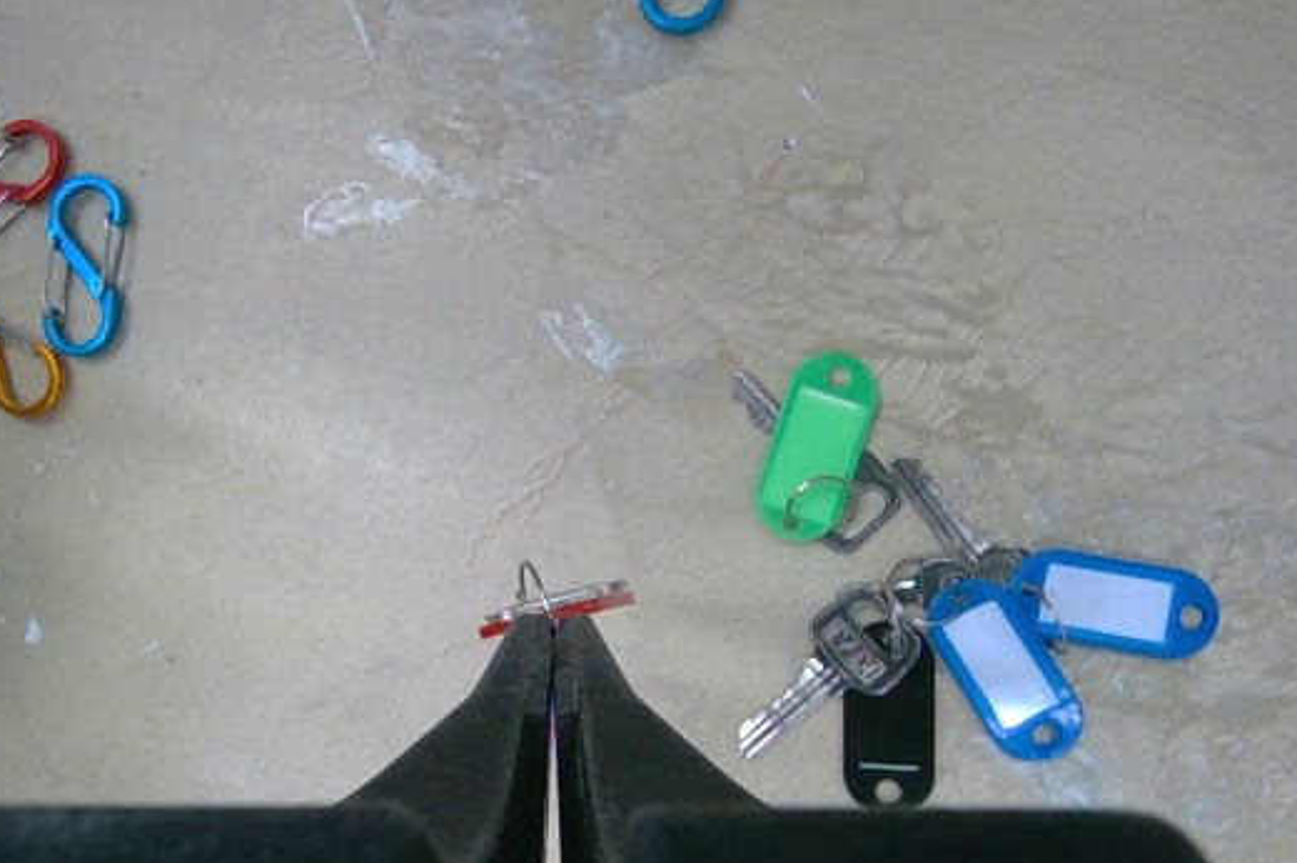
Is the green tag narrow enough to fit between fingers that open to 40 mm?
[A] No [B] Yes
[B]
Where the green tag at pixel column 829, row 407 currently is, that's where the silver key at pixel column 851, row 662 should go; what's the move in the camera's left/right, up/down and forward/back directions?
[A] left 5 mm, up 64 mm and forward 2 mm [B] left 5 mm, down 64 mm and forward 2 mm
[A]
